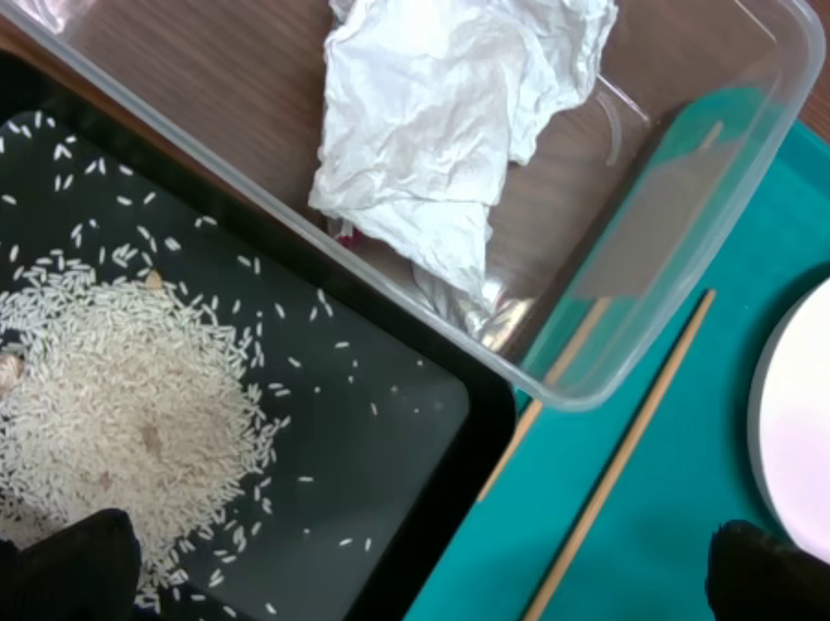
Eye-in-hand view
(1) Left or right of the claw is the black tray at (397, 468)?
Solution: left
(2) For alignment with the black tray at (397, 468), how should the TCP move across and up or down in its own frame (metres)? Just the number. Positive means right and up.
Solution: [-0.015, -0.115]
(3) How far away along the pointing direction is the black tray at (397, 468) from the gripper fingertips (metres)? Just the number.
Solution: 0.161
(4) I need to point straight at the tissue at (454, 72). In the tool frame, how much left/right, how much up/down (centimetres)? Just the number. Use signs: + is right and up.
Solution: [1.1, 6.0]
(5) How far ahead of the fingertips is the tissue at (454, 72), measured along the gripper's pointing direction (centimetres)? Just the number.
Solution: 20.2
